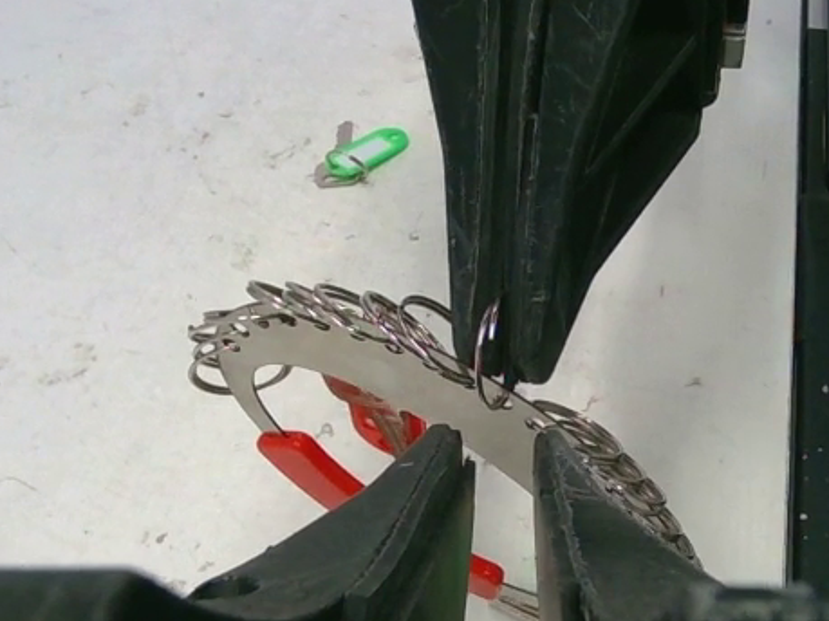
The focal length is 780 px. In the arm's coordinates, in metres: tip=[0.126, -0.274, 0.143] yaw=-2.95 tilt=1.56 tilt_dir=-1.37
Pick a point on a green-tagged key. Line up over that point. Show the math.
Green-tagged key: at (376, 148)
Spot straight below the gripper: (502, 485)
Offset right in the picture ≈ -0.082 m
Offset up in the picture ≈ 0.257 m
Picture right, in the arm's axes = (cos(yaw), sin(yaw)) = (cos(-2.95), sin(-2.95)) = (-0.982, -0.190)
Picture up, in the arm's axes = (-sin(yaw), cos(yaw)) = (0.190, -0.982)
Move = offset right × picture right + offset up × picture up = -0.082 × (-0.982, -0.190) + 0.257 × (0.190, -0.982) = (0.129, -0.237) m
Target = tip + move = (0.126, -0.274) + (0.129, -0.237) = (0.255, -0.511) m
Distance to move = √(0.129² + (-0.237)²) = 0.270 m
Lined up already (within 0.02 m)? 0.270 ≥ 0.02, so no
